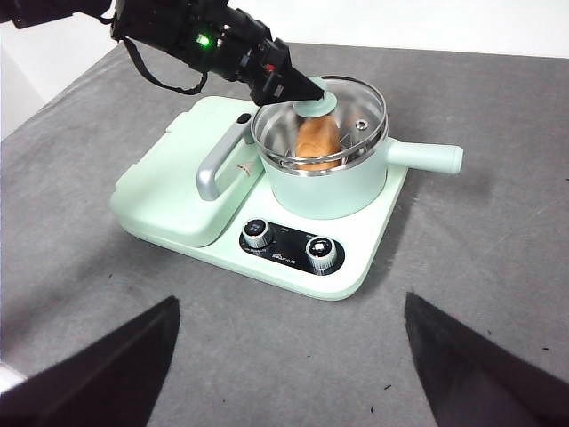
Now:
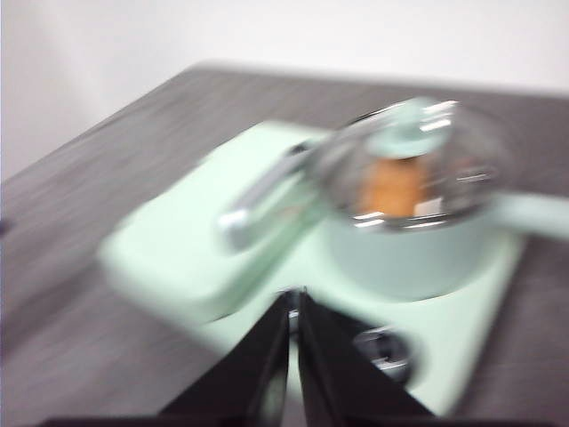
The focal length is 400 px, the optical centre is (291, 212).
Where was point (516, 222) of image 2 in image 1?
[397, 159]
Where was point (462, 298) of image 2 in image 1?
[367, 213]
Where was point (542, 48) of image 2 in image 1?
[435, 10]
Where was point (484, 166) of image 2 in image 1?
[372, 123]
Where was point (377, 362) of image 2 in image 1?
[312, 258]
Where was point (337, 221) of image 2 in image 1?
[279, 170]
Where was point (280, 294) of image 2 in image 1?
[245, 225]
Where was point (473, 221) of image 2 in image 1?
[366, 161]
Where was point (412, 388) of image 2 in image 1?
[335, 270]
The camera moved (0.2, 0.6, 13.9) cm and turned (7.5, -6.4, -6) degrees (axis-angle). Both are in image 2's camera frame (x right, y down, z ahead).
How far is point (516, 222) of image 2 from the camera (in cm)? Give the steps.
In image 1: (397, 159)
Lens distortion: small
Without the rotation = (397, 159) rotated by (-7.5, 6.4, 6) degrees = (448, 225)
Shift in x = 448 − 516 = -68 px
Pixels from centre = 448 − 291 = 157 px
Depth = (focal length × move right − pixels from centre × move ahead) / shift = (400 × 0.2 − 157 × 13.9) / (-68) = (80 − 2182.3) / (-68) = -2102.3 / (-68) = 30.9 cm
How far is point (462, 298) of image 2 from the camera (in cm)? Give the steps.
In image 1: (367, 213)
Lens distortion: small
Without the rotation = (367, 213) rotated by (-7.5, 6.4, 6) degrees = (412, 277)
Shift in x = 412 − 462 = -50 px
Pixels from centre = 412 − 291 = 121 px
Depth = (focal length × move right − pixels from centre × move ahead) / shift = (400 × 0.2 − 121 × 13.9) / (-50) = (80 − 1681.9) / (-50) = -1601.9 / (-50) = 32.0 cm
